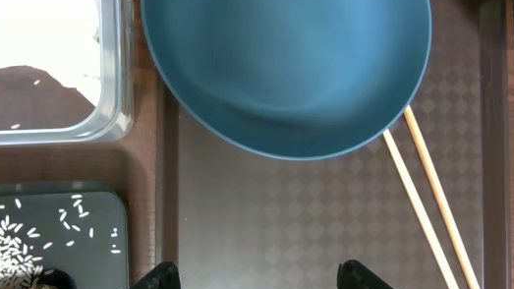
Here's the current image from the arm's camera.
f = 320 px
### does the tool need to go right to center on the blue plate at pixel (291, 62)
Reply YES or NO.
YES

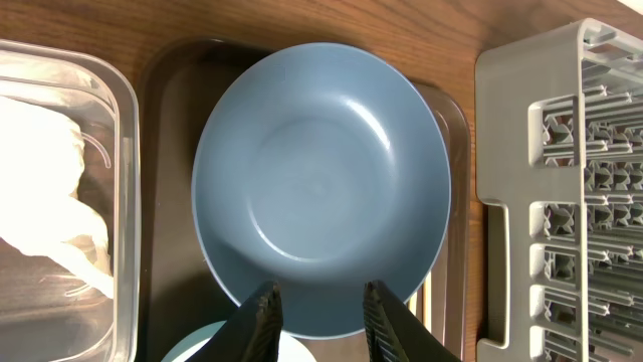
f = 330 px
### does the tool need to go right to center on the dark brown serving tray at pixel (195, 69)
Reply YES or NO.
NO

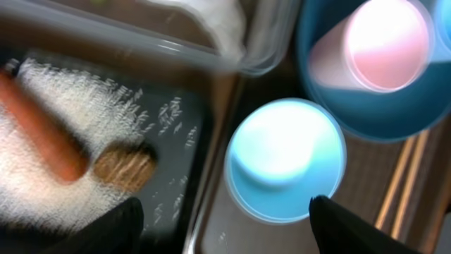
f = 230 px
### does the tool need to go right to center on the pink cup
Reply YES or NO.
YES

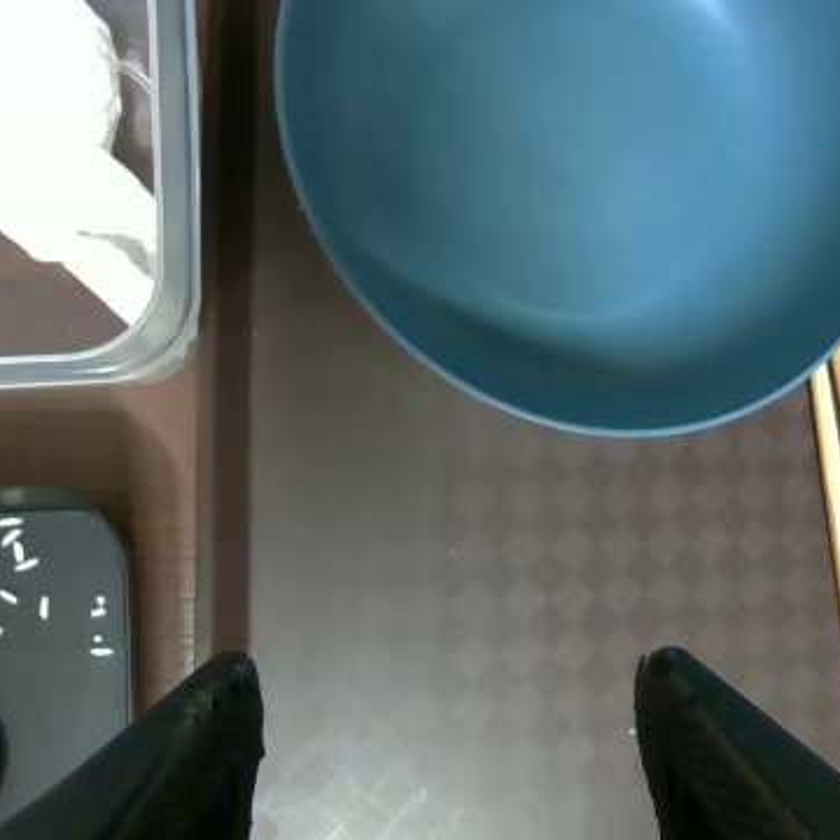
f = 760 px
### does the tool need to go right to center on the blue plate at pixel (603, 173)
Reply YES or NO.
YES

